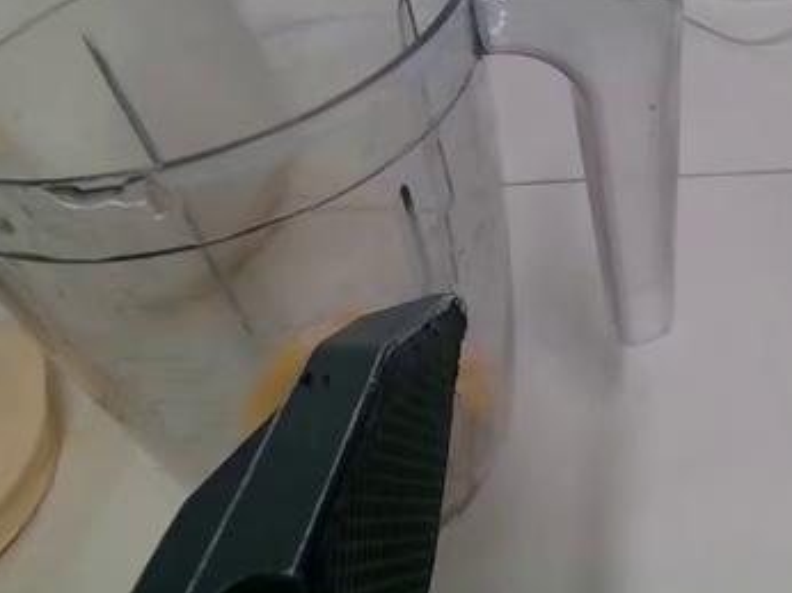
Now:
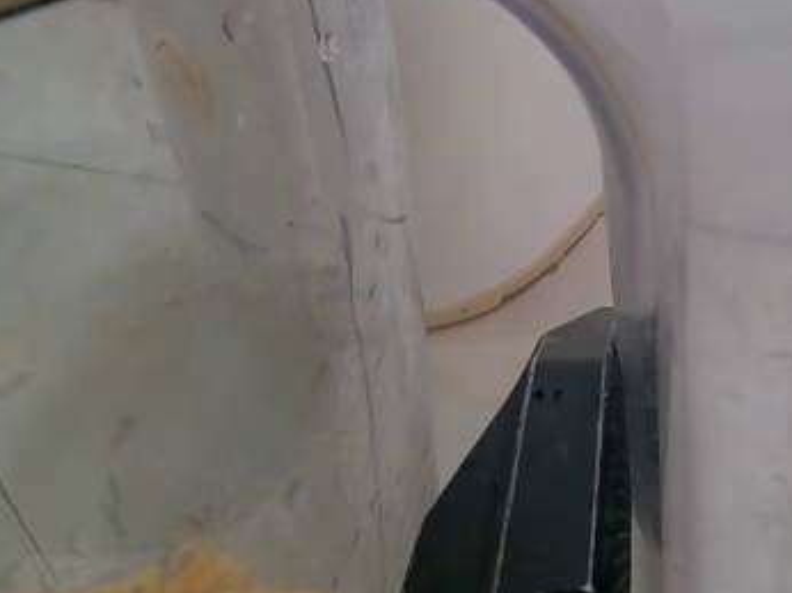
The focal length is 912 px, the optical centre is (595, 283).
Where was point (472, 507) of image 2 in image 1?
on the gripper
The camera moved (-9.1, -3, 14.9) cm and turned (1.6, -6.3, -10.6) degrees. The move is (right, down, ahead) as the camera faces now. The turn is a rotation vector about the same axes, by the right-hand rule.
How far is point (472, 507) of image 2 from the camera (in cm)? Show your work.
In image 1: it moves with the camera, so can't triangulate
Depth by eye ≈ 6.6 cm
